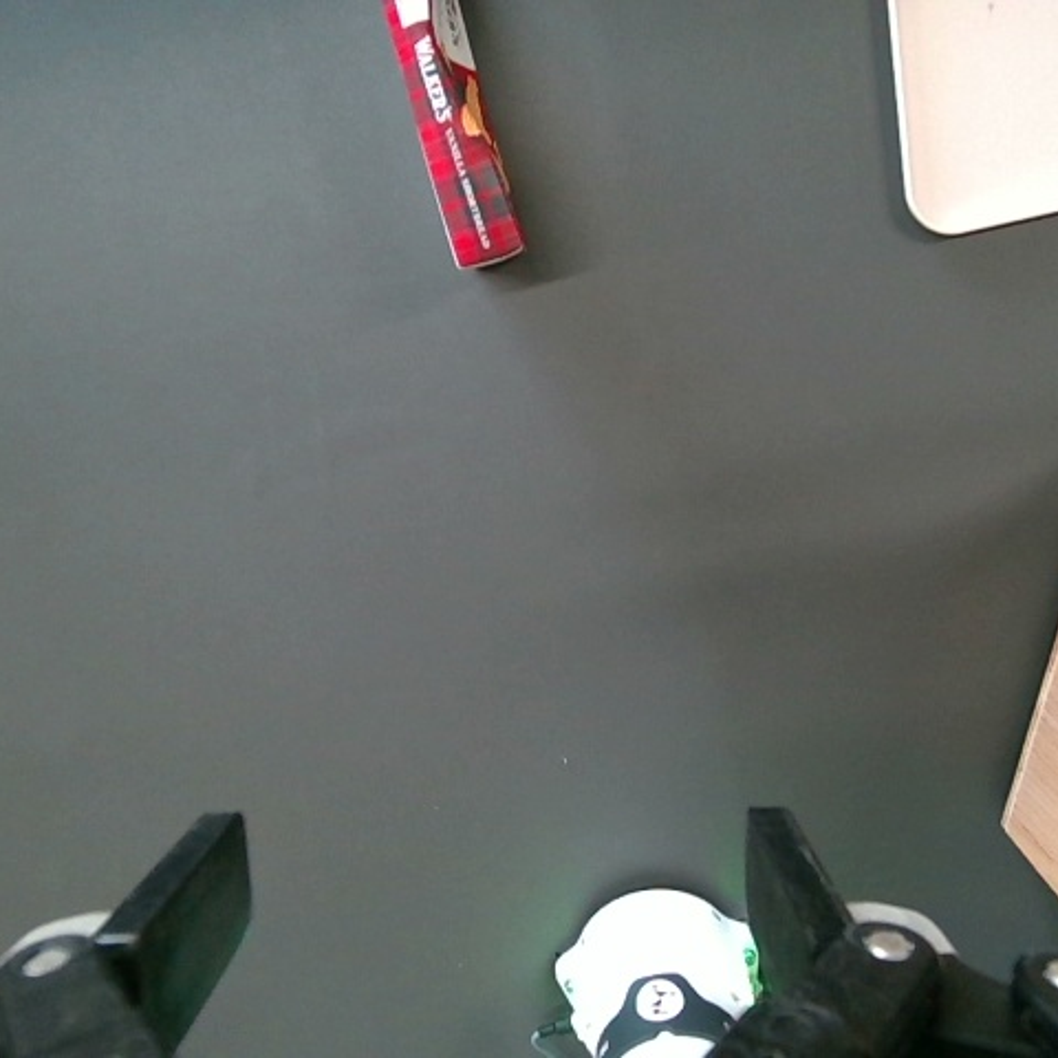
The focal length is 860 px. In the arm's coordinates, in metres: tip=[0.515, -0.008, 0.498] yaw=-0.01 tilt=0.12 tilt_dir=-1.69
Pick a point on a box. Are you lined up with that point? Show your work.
Box: at (457, 133)
Where the gripper would land: (540, 424)
Error right in the picture ≈ -0.043 m
Error up in the picture ≈ 0.180 m
Picture right, in the arm's axes = (cos(yaw), sin(yaw)) = (cos(-0.01), sin(-0.01)) = (1.000, -0.010)
Picture up, in the arm's axes = (-sin(yaw), cos(yaw)) = (0.010, 1.000)
Move = error right × picture right + error up × picture up = -0.043 × (1.000, -0.010) + 0.180 × (0.010, 1.000) = (-0.041, 0.180) m
New position = tip + move = (0.515, -0.008) + (-0.041, 0.180) = (0.474, 0.172) m
Distance to move = √((-0.041)² + 0.180²) = 0.185 m
Lined up (within 0.02 m)? 0.185 ≥ 0.02, so no
